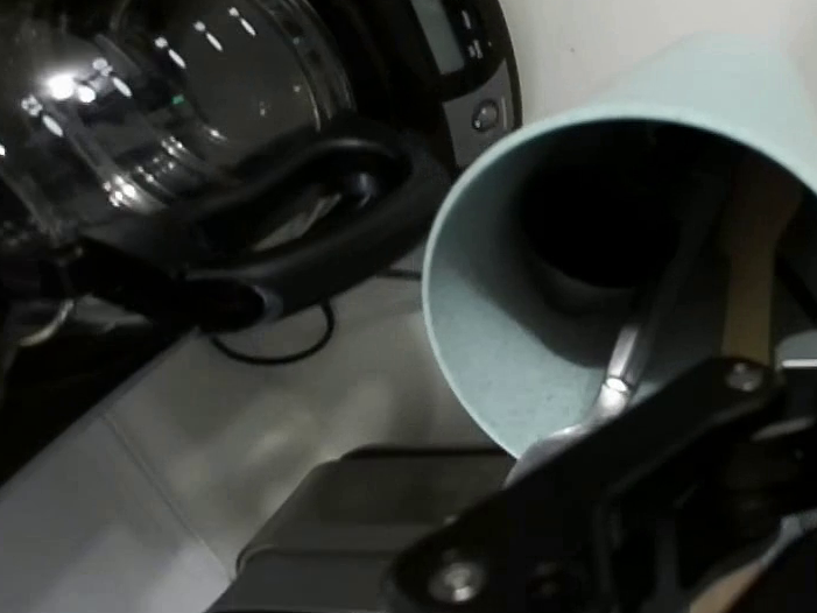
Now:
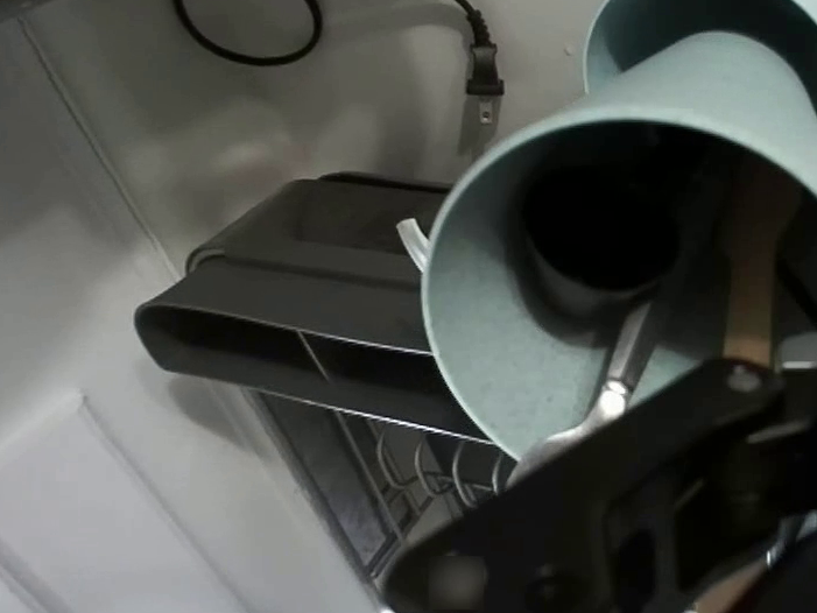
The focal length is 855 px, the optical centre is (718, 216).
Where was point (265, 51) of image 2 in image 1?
[286, 351]
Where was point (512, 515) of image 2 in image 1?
on the gripper
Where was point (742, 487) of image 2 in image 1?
on the gripper
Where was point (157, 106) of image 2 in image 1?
[195, 417]
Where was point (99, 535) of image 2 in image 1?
out of view
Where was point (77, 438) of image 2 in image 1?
out of view
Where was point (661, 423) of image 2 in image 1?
on the gripper
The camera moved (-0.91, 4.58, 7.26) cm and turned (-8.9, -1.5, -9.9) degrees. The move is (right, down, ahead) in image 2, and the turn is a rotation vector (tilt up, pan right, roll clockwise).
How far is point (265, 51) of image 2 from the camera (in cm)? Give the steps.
Match in image 1: (286, 351)
Lens distortion: small
Without the rotation = (286, 351) rotated by (8.9, 1.5, 9.9) degrees = (311, 144)
Shift in y = 144 − 51 = 93 px
Pixels from centre = 144 − 216 = -72 px
Depth = (focal length × move down − pixels from centre × move ahead) ÷ shift = (855 × 4.58 − (-72) × 7.26) ÷ 93 = (3915.9 − (-522.72)) ÷ 93 = 4438.62 ÷ 93 = 47.7 cm
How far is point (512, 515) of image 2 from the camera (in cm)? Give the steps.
Match in image 1: it moves with the camera, so can't triangulate
Estimated depth ≈ 9.4 cm
